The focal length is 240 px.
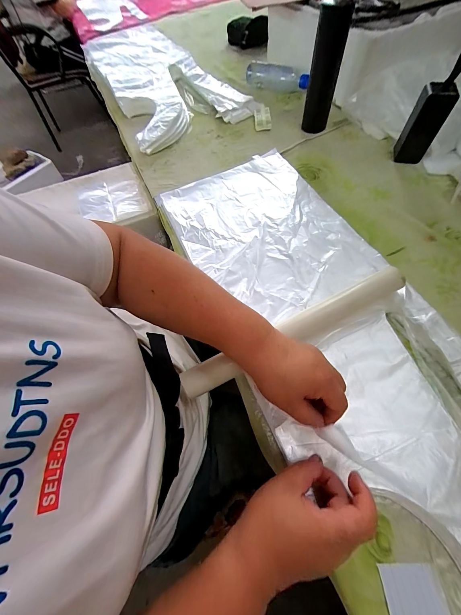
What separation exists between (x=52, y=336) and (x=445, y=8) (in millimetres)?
992

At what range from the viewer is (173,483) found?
0.31 metres

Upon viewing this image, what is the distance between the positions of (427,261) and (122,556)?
1.867ft

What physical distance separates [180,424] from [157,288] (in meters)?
0.18

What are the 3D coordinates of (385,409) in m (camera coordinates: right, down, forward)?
(0.204, 0.134, 0.320)

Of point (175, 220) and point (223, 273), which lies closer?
point (223, 273)

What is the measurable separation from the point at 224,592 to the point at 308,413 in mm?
166

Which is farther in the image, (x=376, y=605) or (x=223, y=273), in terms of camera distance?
(x=223, y=273)

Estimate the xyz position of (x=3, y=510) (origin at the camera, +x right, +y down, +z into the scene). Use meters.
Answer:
(-0.131, 0.117, 0.140)

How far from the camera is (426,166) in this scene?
54.7 centimetres

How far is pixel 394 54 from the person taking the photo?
588 millimetres

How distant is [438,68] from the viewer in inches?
23.79

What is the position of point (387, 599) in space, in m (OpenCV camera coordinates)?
(0.158, 0.294, 0.245)

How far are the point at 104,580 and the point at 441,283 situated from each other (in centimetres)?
56.0

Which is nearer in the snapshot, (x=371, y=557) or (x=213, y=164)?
(x=371, y=557)

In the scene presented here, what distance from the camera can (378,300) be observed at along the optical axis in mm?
381

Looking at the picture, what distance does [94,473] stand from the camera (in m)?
0.18

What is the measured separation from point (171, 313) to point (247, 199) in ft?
1.20

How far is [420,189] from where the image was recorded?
0.51 metres

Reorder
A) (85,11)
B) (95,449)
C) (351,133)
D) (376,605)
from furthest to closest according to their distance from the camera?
(85,11), (351,133), (376,605), (95,449)

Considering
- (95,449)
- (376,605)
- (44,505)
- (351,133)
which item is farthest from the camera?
(351,133)

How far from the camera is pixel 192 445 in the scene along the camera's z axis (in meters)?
0.34

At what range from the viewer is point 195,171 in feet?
2.06
